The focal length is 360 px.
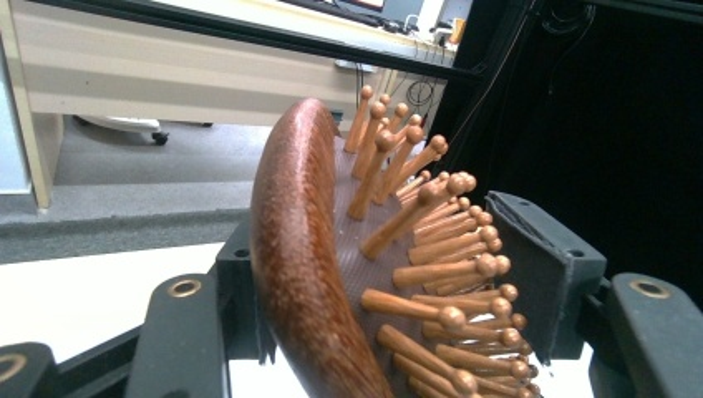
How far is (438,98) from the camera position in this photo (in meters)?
1.60

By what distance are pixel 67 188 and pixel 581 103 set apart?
1778mm

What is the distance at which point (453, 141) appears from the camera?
4.442 feet

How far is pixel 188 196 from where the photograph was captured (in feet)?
4.55

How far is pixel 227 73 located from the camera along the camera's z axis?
1.18m

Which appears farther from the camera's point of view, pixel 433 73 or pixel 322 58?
pixel 322 58

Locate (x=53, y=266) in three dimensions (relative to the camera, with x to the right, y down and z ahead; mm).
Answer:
(-242, 55, 289)

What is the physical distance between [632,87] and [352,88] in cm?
90.9

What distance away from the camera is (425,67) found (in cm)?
113.6

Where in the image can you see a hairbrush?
[315,274]

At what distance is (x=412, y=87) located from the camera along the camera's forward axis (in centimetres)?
152.1

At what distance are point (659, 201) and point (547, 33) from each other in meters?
0.63

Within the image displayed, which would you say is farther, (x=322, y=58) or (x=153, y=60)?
(x=322, y=58)

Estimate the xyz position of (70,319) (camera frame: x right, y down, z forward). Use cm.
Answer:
(-19.8, 8.4, 25.0)

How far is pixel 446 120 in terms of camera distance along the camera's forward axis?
1.34 m

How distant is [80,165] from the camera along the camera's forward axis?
1.37m

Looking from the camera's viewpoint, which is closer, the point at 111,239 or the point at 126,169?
the point at 111,239

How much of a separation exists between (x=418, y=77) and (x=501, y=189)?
22.92 inches
